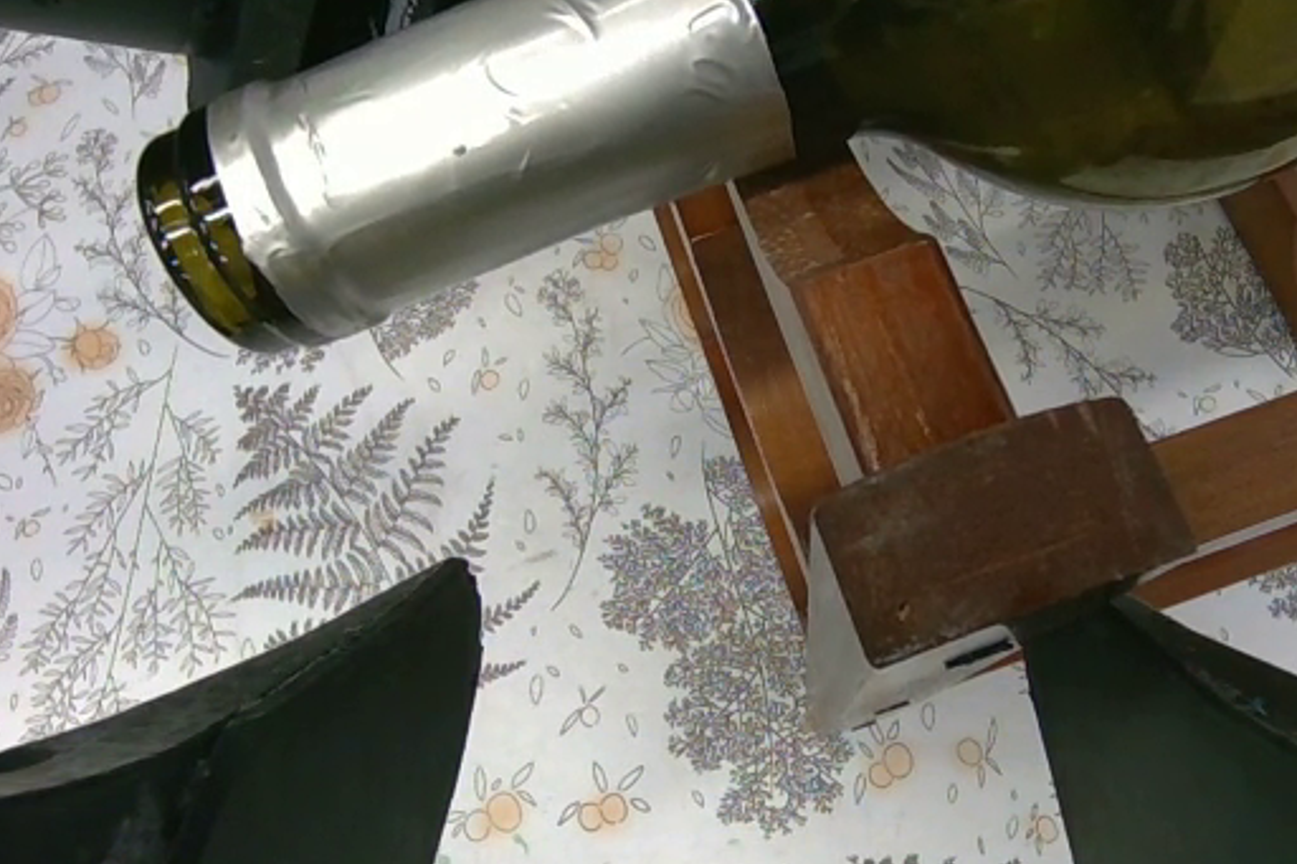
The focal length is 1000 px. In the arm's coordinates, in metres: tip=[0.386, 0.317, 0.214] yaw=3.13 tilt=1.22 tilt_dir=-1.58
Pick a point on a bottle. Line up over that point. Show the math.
Bottle: at (1095, 19)
Spot straight below the gripper: (767, 720)
Gap right in the image ≈ 0.038 m
Gap up in the image ≈ 0.039 m
Image right, in the arm's axes = (cos(yaw), sin(yaw)) = (cos(3.13), sin(3.13)) = (-1.000, 0.012)
Image up, in the arm's axes = (-sin(yaw), cos(yaw)) = (-0.012, -1.000)
Move = gap right × image right + gap up × image up = 0.038 × (-1.000, 0.012) + 0.039 × (-0.012, -1.000) = (-0.038, -0.039) m
Target = tip + move = (0.386, 0.317) + (-0.038, -0.039) = (0.348, 0.278) m
Length of the move = √((-0.038)² + (-0.039)²) = 0.054 m
Lined up to begin with (within 0.02 m)? 0.054 ≥ 0.02, so no
